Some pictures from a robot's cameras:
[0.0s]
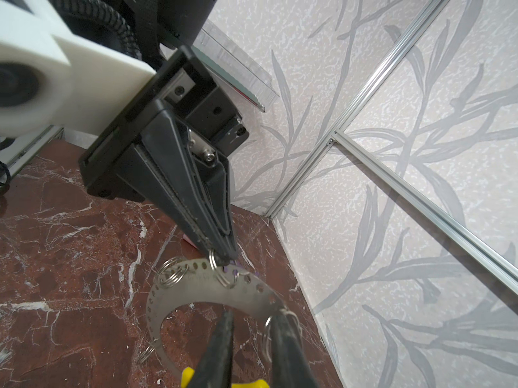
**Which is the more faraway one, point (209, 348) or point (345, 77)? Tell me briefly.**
Point (345, 77), by depth.

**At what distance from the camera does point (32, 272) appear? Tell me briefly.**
Somewhere near 30.3 cm.

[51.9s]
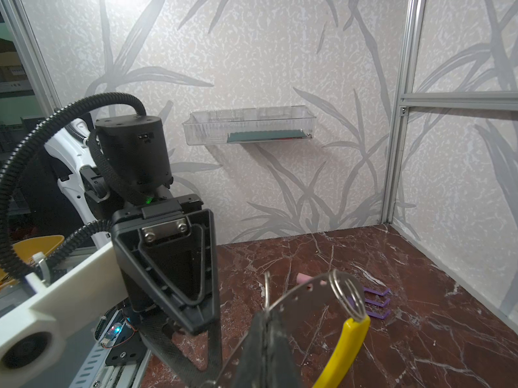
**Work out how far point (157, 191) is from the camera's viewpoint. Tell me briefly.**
Roughly 22.8 cm from the viewpoint.

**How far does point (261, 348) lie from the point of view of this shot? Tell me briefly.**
7.1 cm, roughly.

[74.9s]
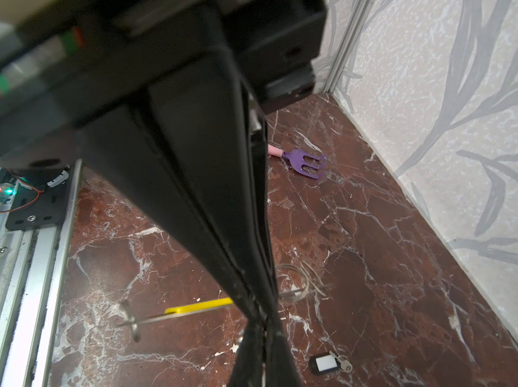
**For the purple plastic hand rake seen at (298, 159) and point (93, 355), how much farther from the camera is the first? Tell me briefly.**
The purple plastic hand rake seen at (298, 159) is farther by 26.0 cm.

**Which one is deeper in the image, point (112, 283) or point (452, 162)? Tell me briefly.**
Point (452, 162) is further.

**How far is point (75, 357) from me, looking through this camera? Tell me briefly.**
The depth is 27.4 cm.

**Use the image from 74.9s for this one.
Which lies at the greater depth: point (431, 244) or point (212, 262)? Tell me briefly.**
Point (431, 244) is the more distant one.

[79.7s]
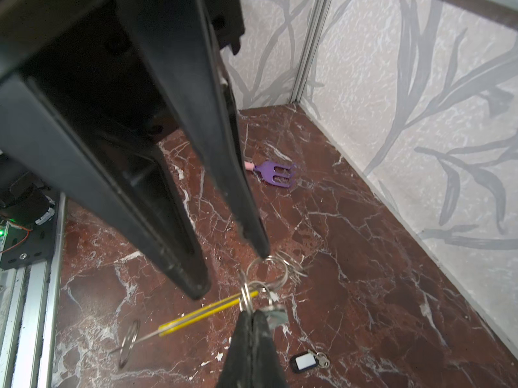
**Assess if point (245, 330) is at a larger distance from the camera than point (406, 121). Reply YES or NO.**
NO.

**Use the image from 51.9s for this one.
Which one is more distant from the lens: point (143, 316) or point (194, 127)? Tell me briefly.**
Point (194, 127) sits farther back.

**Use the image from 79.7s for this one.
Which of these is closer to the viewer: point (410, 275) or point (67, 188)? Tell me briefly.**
Point (67, 188) is nearer.

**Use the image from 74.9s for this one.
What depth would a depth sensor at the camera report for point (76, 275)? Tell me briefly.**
Looks like 32.4 cm.

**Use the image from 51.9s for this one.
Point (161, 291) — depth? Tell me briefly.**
12.0 cm or so.

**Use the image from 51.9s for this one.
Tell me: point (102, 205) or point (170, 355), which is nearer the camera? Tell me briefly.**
That's point (170, 355).

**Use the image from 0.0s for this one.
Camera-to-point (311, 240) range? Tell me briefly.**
Maybe 75.5 cm.

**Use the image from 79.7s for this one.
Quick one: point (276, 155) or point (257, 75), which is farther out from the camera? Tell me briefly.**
I think point (257, 75).

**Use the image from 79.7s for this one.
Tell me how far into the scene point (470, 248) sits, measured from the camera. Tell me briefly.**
Roughly 47.3 cm from the viewpoint.

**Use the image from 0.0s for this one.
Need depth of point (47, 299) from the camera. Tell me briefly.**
Approximately 29.3 cm.

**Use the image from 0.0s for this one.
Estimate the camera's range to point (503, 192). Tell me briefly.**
43.9 cm from the camera.

